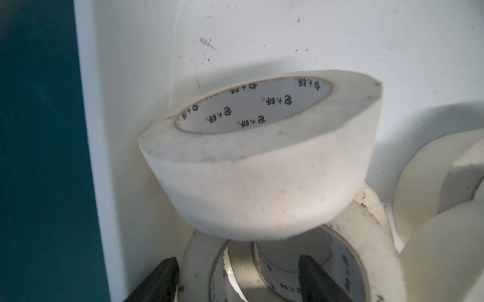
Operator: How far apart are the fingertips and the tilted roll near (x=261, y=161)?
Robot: 2.6 in
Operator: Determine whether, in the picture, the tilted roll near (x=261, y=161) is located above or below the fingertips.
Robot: above
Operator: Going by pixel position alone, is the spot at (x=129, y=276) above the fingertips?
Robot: no
